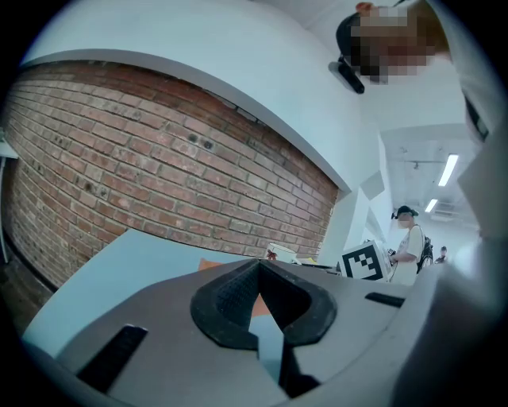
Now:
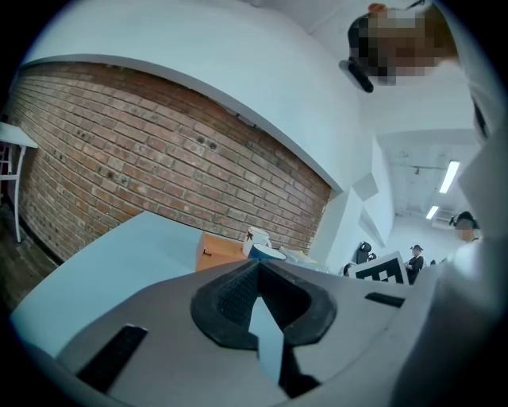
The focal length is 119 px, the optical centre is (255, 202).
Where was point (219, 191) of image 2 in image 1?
[218, 200]
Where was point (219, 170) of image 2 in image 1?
[217, 174]
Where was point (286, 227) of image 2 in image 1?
[294, 235]
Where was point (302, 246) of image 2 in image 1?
[311, 252]
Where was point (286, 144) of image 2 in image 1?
[294, 141]
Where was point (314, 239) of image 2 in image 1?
[323, 244]
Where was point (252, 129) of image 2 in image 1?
[254, 124]
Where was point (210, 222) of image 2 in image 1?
[209, 237]
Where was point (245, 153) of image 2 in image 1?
[247, 153]
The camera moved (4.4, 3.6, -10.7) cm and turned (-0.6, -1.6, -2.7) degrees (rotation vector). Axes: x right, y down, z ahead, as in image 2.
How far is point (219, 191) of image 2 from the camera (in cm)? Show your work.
In image 1: (218, 200)
Lens distortion: small
With the camera's turn undone = (218, 200) rotated by (0.6, 1.6, 2.7) degrees = (222, 197)
Parallax in y = 197 - 191 = 6 px, too small to triangulate
Depth ≈ 62.4 cm
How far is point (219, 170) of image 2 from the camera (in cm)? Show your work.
In image 1: (217, 174)
Lens distortion: small
With the camera's turn undone = (217, 174) rotated by (0.6, 1.6, 2.7) degrees = (222, 171)
Parallax in x = 222 - 219 = 3 px, too small to triangulate
Depth ≈ 60.9 cm
